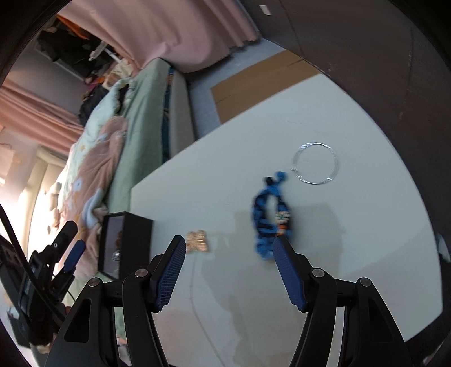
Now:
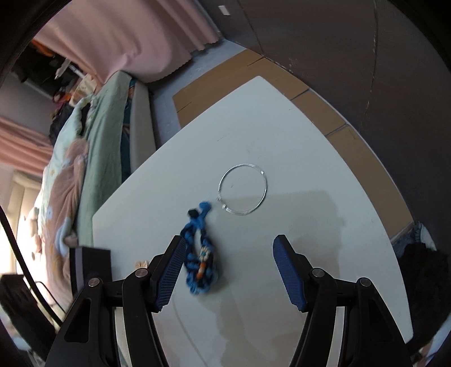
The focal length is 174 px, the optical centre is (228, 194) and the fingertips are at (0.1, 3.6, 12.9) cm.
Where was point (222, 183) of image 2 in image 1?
[296, 157]
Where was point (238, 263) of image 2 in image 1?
[313, 226]
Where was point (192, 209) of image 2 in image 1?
[266, 177]
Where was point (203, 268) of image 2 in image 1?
[284, 229]
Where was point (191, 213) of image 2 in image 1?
[267, 180]
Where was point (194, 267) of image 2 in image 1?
[268, 231]
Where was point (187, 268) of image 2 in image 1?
[259, 233]
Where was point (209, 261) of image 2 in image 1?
[288, 223]
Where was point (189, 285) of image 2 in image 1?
[261, 250]
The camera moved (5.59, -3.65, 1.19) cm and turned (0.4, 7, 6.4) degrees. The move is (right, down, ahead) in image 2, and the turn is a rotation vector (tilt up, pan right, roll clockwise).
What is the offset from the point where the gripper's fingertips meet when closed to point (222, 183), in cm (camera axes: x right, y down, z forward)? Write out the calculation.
In image 1: (296, 157)
Lens distortion: too large to triangulate
Estimated depth ~ 18.1 cm
Right of the camera = (x - centre x) * depth / focal length = (222 - 228) * 18.1 / 174 = -0.6 cm
Down from the camera = (y - centre y) * depth / focal length = (183 - 194) * 18.1 / 174 = -1.1 cm
Offset = (right, down, depth) - fingertips = (-0.6, -1.1, 18.1) - (0.1, 3.6, 12.9) = (-0.7, -4.7, 5.2) cm
Between the fingers? no
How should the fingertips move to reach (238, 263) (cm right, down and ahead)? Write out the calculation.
In image 1: (313, 226)
Lens distortion: too large to triangulate
Estimated depth ~ 15.2 cm
Right of the camera ~ 0.9 cm
Down from the camera ~ 6.4 cm
Offset = (right, down, depth) - fingertips = (0.9, 6.4, 15.2) - (0.1, 3.6, 12.9) = (0.8, 2.8, 2.3) cm
Between the fingers? no
